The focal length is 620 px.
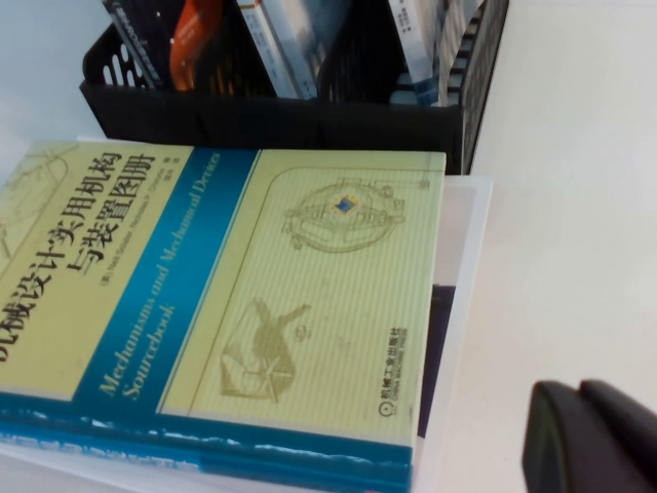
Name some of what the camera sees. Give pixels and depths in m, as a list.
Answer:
- stand (309, 123): 0.366 m

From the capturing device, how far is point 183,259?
0.331 metres

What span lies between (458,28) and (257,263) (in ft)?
0.835

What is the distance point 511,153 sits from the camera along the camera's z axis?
1.425 feet

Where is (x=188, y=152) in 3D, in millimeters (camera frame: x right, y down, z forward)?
(-85, -67, 385)

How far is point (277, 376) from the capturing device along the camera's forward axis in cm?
27.8

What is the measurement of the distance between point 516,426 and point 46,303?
24.9 centimetres

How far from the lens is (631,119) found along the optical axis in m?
0.435

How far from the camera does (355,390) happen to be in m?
0.268

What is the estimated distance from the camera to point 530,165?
1.392 feet

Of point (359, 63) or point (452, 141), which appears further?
point (359, 63)

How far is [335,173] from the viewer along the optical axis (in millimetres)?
354

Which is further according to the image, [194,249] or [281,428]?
[194,249]

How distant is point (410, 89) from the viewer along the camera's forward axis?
418 mm

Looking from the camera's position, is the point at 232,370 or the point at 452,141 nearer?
the point at 232,370

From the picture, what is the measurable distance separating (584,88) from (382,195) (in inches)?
8.73

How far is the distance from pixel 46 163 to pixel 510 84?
0.336 meters

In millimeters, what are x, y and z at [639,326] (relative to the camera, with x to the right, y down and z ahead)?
(169, 36, 340)
